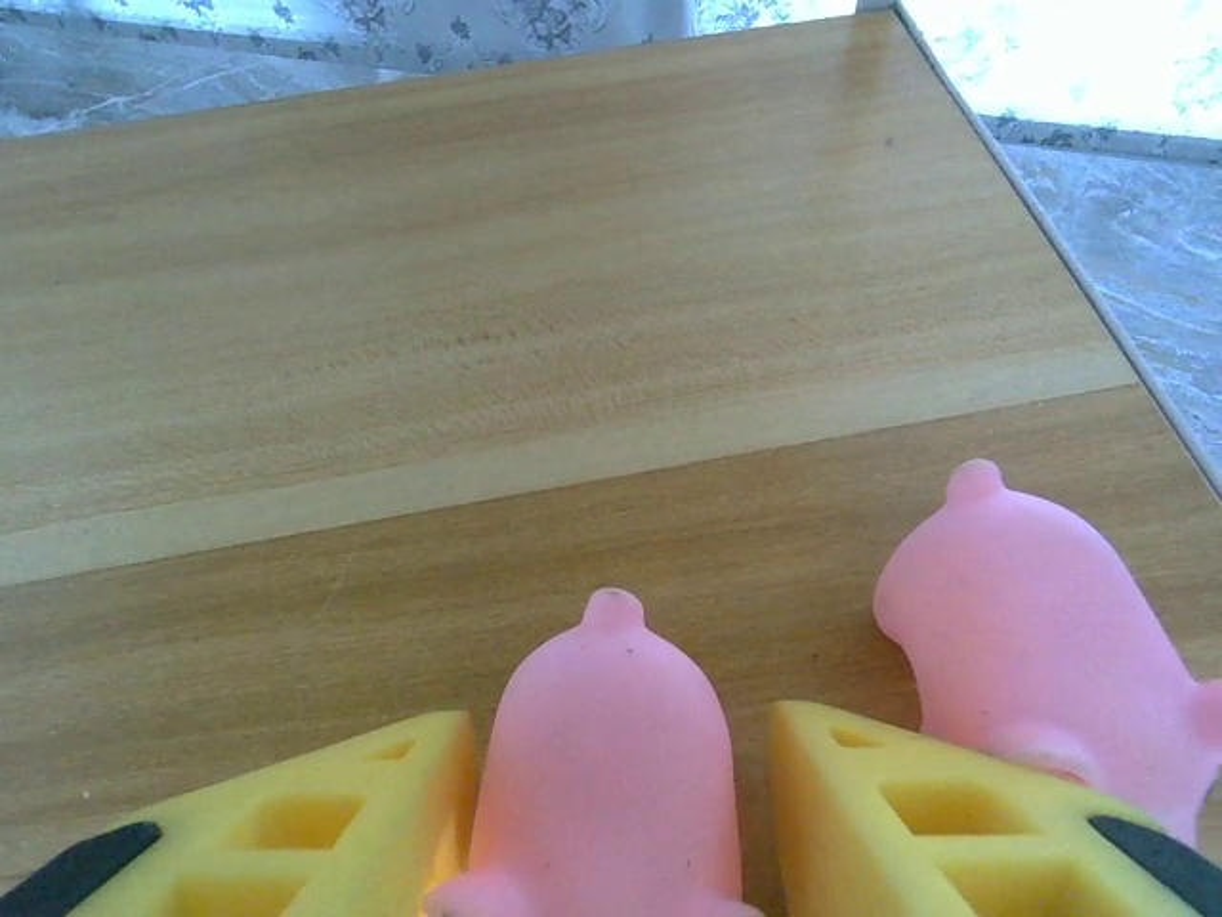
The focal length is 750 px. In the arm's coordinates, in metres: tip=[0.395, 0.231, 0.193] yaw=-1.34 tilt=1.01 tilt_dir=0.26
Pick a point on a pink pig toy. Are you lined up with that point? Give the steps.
Pink pig toy: pixel (1051, 669)
Spot straight below the gripper: (622, 741)
Gap right in the picture ≈ 0.048 m
Gap up in the picture ≈ 0.002 m
Picture right, in the arm's axes = (cos(yaw), sin(yaw)) = (cos(-1.34), sin(-1.34)) = (0.229, -0.973)
Picture up, in the arm's axes = (-sin(yaw), cos(yaw)) = (0.973, 0.229)
Move = gap right · picture right + gap up · picture up = 0.048 · (0.229, -0.973) + 0.002 · (0.973, 0.229) = (0.013, -0.046) m
Goal = tip + move = (0.395, 0.231) + (0.013, -0.046) = (0.408, 0.185) m
Distance to move = √(0.013² + (-0.046)²) = 0.048 m
Lined up (within 0.02 m)? 0.048 ≥ 0.02, so no
